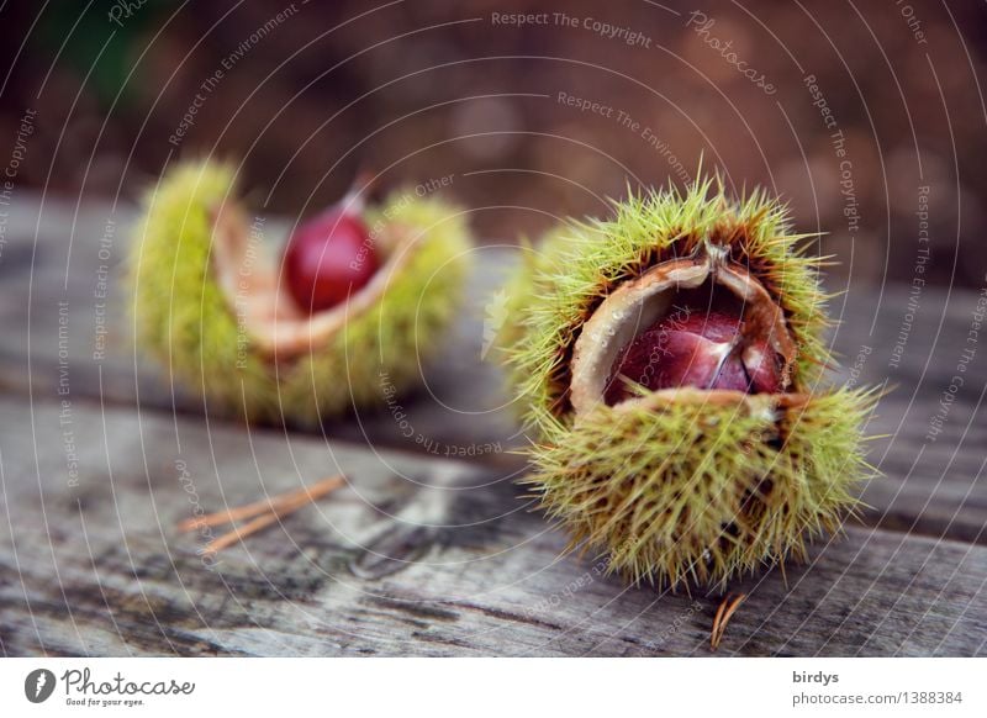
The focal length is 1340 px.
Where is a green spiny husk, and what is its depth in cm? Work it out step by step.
Location: (690, 445)
Opposite edges: (616, 205), (749, 568)
Size in pixels = sqrt((749 - 616)**2 + (568 - 205)**2) = 387 px
True size ~ 6.3 cm
Distance from the camera = focal length * true size / size in pixels = 1340 * 6.3 / 387 = 21.8 cm
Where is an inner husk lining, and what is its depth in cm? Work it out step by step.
Location: (654, 307)
Opposite edges: (573, 352), (763, 285)
Size in pixels = sqrt((763 - 573)**2 + (352 - 285)**2) = 201 px
True size ~ 3.3 cm
Distance from the camera = focal length * true size / size in pixels = 1340 * 3.3 / 201 = 22.0 cm
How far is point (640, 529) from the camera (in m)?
0.21
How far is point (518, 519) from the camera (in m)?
0.26
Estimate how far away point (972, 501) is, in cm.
25.2
